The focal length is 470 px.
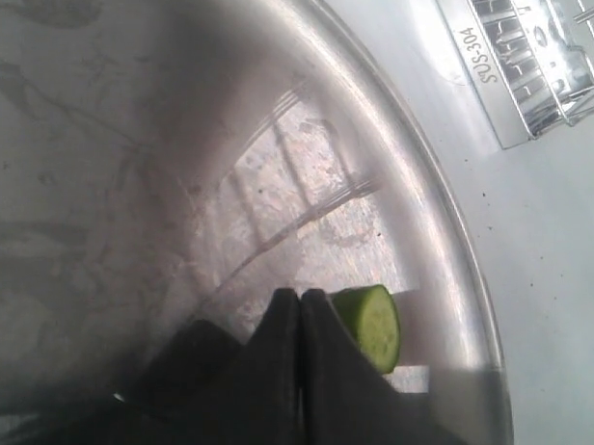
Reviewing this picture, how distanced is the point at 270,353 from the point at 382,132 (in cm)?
12.8

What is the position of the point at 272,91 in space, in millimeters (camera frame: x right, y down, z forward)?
(-8, -45, 161)

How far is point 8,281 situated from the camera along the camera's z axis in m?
0.101

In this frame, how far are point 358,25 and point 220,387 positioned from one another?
0.569ft

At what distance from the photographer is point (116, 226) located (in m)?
0.118

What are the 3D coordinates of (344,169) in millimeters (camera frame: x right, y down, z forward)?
(18, -20, 175)

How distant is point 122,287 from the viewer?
0.116m

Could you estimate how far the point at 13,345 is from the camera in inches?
3.92

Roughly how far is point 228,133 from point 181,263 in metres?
0.044

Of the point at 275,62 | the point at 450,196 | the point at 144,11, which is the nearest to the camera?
the point at 144,11

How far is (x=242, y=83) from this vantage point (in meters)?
0.154

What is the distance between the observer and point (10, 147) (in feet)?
0.353

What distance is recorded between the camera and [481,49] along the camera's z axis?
258 millimetres

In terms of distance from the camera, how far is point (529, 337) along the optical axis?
22.9 cm

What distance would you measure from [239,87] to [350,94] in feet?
0.172

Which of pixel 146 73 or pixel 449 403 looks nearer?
pixel 146 73

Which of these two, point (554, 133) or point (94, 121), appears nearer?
point (94, 121)

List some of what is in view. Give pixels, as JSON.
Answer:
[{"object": "vegetable", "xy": [373, 326]}]
